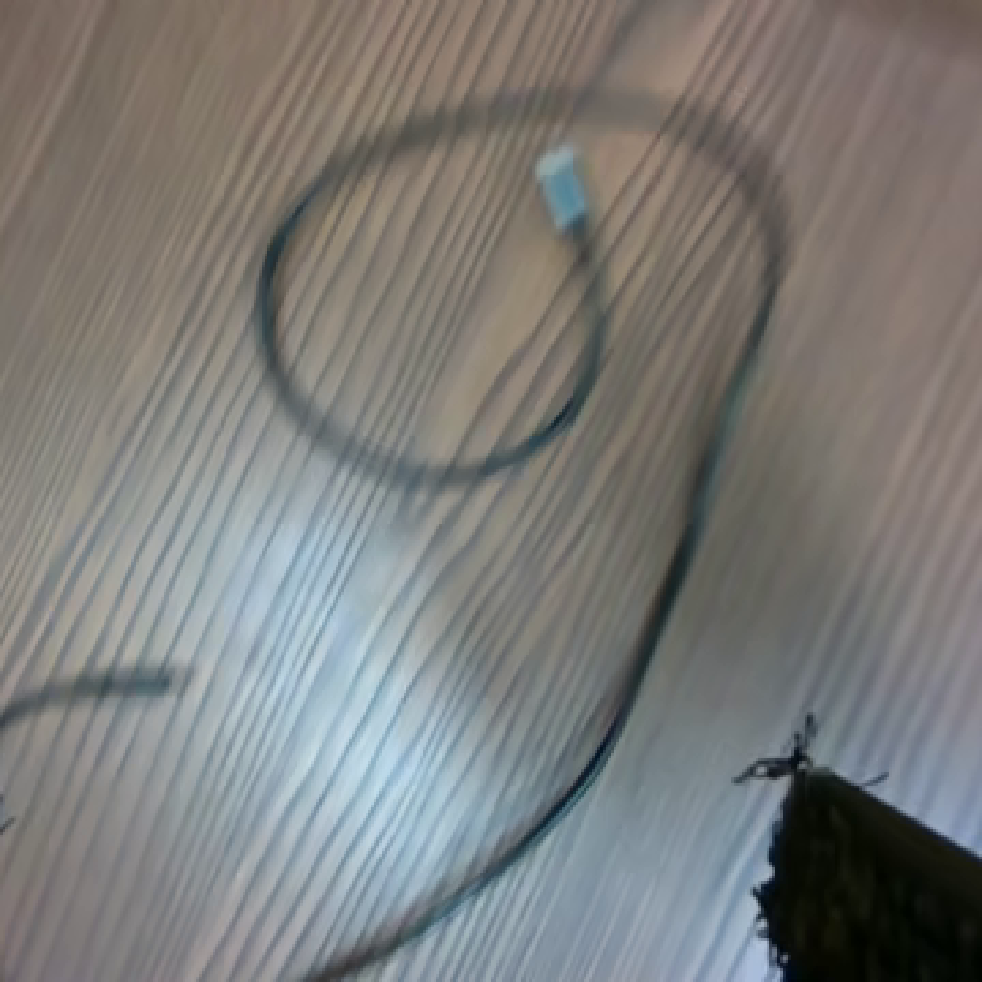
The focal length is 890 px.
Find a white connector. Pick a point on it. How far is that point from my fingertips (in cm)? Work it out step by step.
Where the fingertips would meet: pixel (388, 812), depth ~ 9.5 cm
White connector: pixel (557, 178), depth ~ 34.7 cm
Ahead = object depth - fingertip depth = 34.7 - 9.5 = 25.2 cm
Right of the fingertips ~ 6.6 cm
Down from the fingertips ~ -15.6 cm
Distance = sqrt(ahead**2 + right**2 + down**2) = sqrt(25.2**2 + 6.6**2 + (-15.6)**2) = 30.4 cm
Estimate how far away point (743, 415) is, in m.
0.33
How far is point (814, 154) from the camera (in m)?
0.34
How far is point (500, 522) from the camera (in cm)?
34.0
